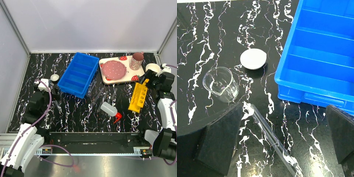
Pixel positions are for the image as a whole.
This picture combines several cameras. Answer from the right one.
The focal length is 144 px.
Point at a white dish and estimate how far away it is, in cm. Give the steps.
Position in the image: (253, 59)
Edges: (240, 59), (266, 59)
Size in the image = 266 - 240 = 26 px
Actual size ~ 6.6 cm
Distance = focal length * actual size / size in the image = 144 * 6.6 / 26 = 36.6 cm
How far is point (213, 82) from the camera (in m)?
0.337
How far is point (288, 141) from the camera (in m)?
0.300
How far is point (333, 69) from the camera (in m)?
0.330
